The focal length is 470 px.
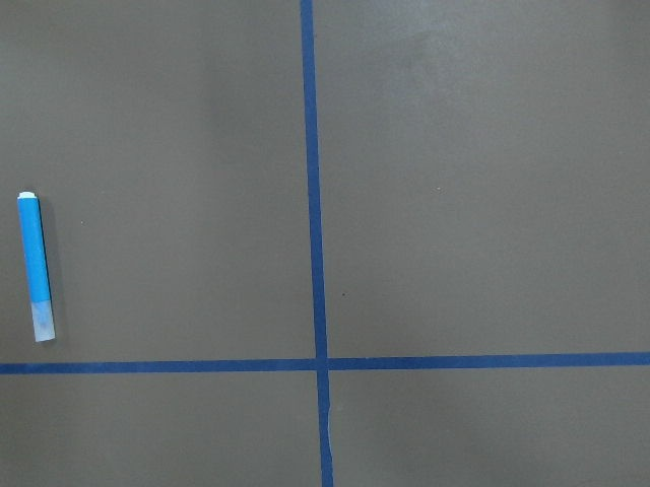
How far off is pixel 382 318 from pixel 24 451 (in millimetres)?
354

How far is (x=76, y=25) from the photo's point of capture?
41.6 cm

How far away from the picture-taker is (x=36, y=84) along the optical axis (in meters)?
0.42

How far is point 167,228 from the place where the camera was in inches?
16.00

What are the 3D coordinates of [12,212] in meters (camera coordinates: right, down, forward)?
(-0.287, -0.027, 0.429)

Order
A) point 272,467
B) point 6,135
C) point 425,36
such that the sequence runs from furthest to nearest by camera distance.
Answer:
1. point 6,135
2. point 272,467
3. point 425,36

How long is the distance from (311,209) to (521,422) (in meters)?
0.24

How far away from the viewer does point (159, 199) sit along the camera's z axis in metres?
0.41

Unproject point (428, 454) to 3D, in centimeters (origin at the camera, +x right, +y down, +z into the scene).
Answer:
(8.3, 17.2, 37.8)

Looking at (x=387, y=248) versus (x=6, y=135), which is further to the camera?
(x=6, y=135)

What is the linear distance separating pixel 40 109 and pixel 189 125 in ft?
0.47

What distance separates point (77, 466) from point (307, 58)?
41.4 cm

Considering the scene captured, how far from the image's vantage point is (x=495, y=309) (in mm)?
368

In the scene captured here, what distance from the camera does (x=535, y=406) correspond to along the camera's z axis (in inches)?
14.38

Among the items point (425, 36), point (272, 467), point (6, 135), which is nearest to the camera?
point (425, 36)

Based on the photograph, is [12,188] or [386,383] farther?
[12,188]

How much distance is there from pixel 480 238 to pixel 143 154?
0.29m

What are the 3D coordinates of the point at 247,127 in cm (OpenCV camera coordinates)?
(-6.6, -9.6, 39.4)

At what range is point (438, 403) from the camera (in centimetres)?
37.6

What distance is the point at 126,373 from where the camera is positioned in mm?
414

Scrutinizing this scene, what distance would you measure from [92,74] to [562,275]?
429mm

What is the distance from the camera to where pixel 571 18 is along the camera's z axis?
0.36 m

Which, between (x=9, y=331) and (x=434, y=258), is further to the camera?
(x=9, y=331)
